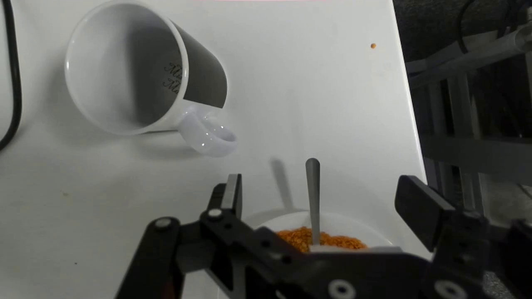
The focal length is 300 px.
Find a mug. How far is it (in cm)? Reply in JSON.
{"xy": [146, 81], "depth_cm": 28.2}
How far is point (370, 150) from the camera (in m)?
0.275
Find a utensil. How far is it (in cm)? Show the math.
Location: (313, 163)
Opposite edges: (312, 158), (312, 243)
Size in pixels = 243 - 158 = 85 px
Physical size ≈ 7.9 cm
Depth = focal length × physical size / size in pixels = 300 × 7.9 / 85 = 27.9 cm
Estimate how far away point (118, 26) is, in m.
0.217
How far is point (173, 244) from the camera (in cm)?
9.6
